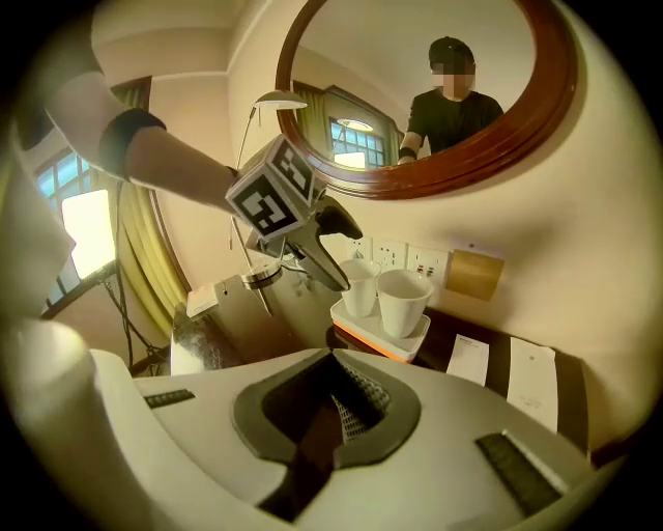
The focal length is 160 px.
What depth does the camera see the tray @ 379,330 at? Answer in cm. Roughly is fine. About 26cm.
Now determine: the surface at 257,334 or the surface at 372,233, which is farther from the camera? The surface at 372,233.
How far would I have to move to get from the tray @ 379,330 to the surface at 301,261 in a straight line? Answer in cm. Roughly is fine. About 18cm.
